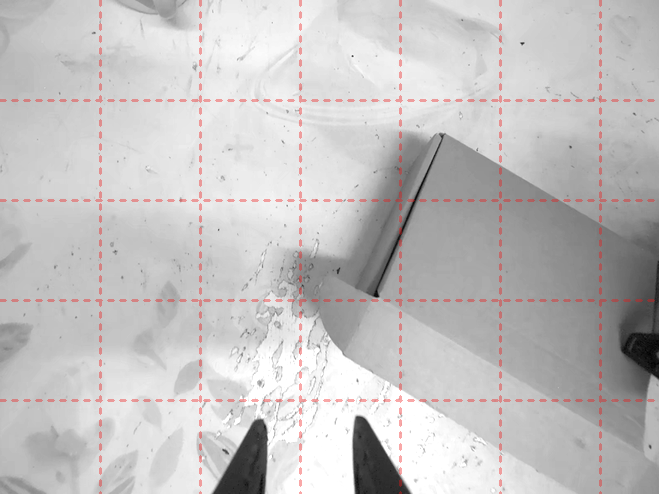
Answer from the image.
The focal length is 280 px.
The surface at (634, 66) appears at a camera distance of 358 mm.
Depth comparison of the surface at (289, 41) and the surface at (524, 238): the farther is the surface at (289, 41).
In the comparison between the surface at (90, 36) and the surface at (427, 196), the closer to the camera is the surface at (427, 196).
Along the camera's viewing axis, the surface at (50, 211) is 204 mm out.
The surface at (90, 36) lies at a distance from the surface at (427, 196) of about 322 mm.
